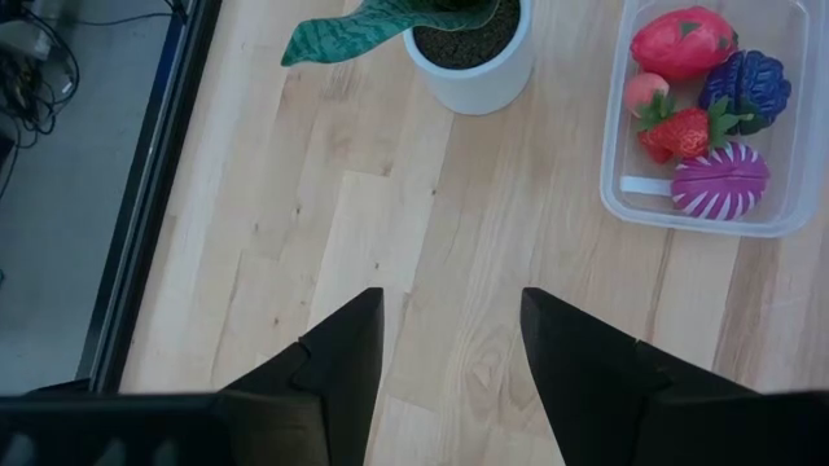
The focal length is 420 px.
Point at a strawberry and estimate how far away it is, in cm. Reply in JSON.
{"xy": [681, 132], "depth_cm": 27.8}
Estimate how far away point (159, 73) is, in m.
1.678
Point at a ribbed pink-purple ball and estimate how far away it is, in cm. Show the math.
Position in the image: (720, 181)
Endpoints: (707, 154), (736, 218)
Span in the image = sqrt((736 - 707)^2 + (218 - 154)^2) = 70 px
Actual span: about 4.8 cm
Distance from the camera = focal length * actual span / span in the image = 420 * 4.8 / 70 = 28.8 cm
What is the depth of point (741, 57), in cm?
28.0
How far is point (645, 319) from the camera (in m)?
0.318
